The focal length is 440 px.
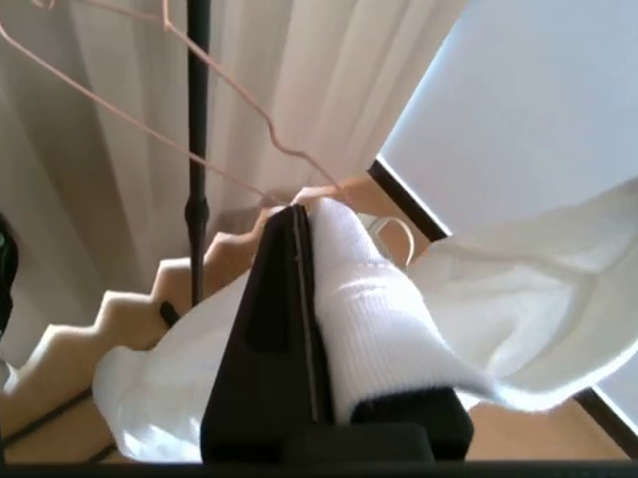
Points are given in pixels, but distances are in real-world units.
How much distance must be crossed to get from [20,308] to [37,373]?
26.6 centimetres

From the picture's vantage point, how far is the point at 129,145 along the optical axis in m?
0.839

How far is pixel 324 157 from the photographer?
1.454 meters

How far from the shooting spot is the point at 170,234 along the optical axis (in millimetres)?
1249

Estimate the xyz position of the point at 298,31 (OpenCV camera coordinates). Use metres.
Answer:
(-0.044, -0.421, 0.875)

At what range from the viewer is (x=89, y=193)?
2.809ft

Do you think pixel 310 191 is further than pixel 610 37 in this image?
Yes

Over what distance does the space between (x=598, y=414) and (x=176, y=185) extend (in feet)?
4.829

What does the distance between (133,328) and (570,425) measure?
1.412 metres

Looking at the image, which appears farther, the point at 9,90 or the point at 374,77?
the point at 374,77

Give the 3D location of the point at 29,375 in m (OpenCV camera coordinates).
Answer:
(-0.806, 0.381, 1.128)

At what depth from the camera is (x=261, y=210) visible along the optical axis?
1459 mm

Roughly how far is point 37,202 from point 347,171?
1.124 m

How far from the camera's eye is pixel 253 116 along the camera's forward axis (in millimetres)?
1019

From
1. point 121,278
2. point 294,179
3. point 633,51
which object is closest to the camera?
point 633,51

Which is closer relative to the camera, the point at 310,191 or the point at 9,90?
the point at 9,90

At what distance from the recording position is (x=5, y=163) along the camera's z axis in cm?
65.1

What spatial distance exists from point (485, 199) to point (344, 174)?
514 mm

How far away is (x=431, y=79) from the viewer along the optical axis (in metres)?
1.403

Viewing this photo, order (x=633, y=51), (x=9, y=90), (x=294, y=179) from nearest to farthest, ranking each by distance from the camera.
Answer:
(x=9, y=90)
(x=633, y=51)
(x=294, y=179)

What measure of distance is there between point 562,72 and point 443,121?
1.251 ft

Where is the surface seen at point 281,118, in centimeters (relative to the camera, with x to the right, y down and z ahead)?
(-9.9, -30.4, 109.1)

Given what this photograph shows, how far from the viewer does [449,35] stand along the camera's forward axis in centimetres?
128.6
